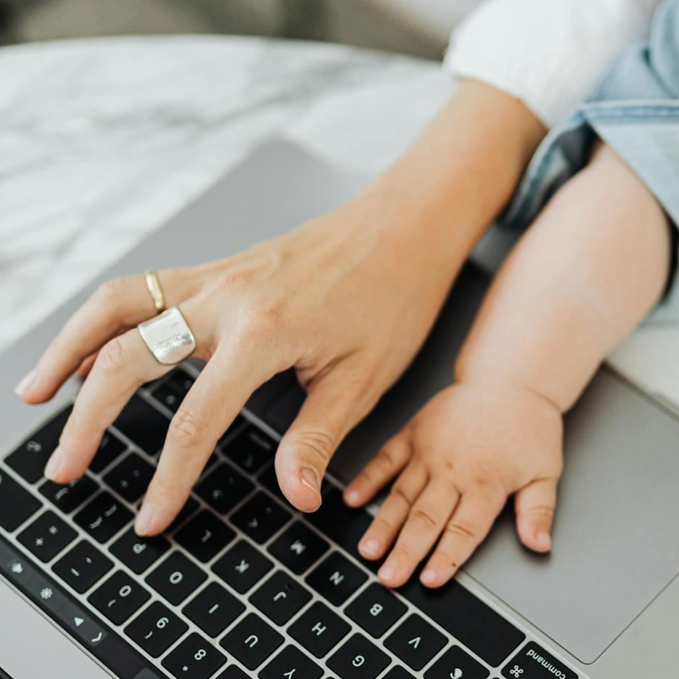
[request] If I'm looking through this camera, how far away is the laptop trackpad?
[reply] Around 23.9 inches.
